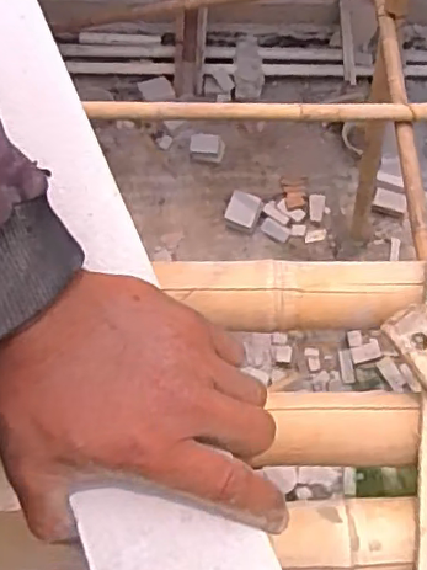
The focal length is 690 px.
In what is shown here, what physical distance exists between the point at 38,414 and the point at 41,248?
71 millimetres

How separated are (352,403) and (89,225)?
0.27m

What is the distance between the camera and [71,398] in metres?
0.31

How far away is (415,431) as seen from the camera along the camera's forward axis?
0.53m

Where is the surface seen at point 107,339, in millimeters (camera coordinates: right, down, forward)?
(-46, 22, 325)

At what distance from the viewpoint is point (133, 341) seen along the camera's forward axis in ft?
1.07

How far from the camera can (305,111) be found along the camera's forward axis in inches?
97.18

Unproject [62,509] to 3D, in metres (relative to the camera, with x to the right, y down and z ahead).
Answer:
(-0.065, 0.096, 0.333)

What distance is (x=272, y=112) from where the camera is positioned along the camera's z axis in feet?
8.02

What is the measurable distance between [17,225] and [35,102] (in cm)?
14.7

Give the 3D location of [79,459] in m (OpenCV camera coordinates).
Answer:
(-0.056, 0.072, 0.319)

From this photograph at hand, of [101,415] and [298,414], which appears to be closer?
[101,415]

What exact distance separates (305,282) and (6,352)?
1.040 feet

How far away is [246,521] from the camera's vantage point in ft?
1.07

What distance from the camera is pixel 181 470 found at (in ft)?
1.03

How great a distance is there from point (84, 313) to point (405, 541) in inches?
12.33

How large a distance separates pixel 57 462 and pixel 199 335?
0.08 m

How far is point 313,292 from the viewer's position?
58.1 centimetres

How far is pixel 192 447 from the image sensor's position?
0.32m
